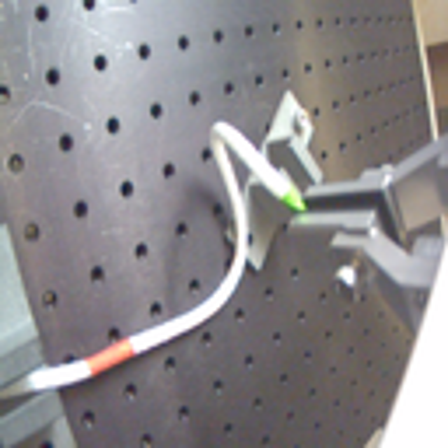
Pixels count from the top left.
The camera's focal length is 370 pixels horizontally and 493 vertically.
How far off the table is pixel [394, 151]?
It's 0.0 centimetres up.
